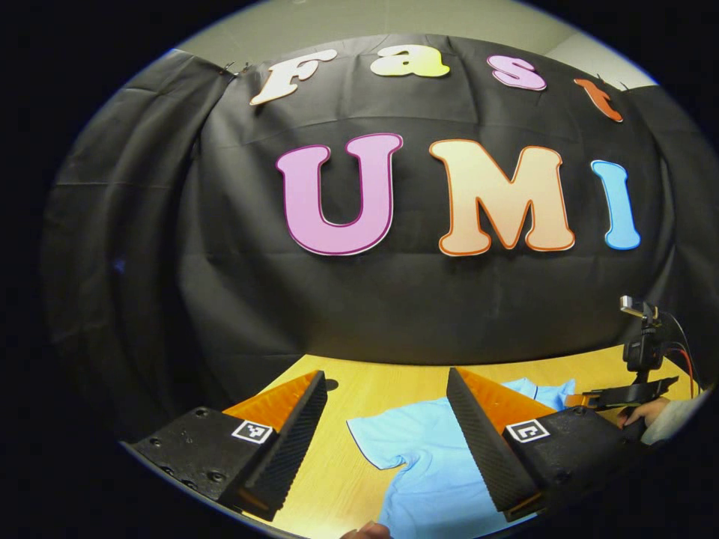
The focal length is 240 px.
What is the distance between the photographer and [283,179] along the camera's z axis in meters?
0.548

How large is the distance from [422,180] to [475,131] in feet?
0.694

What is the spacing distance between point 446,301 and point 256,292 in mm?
484

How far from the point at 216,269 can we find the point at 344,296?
40.5 centimetres

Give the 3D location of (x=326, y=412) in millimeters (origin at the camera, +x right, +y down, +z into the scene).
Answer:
(-75, 313, 388)

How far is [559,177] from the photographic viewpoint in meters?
0.370

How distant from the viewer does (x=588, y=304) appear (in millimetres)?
380

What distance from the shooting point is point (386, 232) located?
48.8 cm

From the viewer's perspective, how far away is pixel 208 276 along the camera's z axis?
63.0cm

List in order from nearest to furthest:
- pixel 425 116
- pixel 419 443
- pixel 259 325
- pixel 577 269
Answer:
pixel 419 443, pixel 577 269, pixel 425 116, pixel 259 325

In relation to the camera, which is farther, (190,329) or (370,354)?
(190,329)

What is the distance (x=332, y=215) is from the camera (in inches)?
20.62

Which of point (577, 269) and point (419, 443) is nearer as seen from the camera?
point (419, 443)

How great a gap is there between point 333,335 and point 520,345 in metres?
0.466

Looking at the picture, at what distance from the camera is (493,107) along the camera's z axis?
1.344ft

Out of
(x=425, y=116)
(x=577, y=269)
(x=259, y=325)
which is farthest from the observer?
(x=259, y=325)

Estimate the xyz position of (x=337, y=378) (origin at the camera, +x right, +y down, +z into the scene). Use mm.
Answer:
(-59, 289, 509)

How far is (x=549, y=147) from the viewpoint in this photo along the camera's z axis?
37.0 cm

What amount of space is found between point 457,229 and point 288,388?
446 mm

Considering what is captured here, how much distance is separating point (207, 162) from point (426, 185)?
717 millimetres

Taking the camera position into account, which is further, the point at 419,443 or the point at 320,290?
the point at 320,290

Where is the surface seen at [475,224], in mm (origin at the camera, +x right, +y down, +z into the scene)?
(235, -107, 440)

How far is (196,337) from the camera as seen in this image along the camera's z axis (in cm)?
67.1
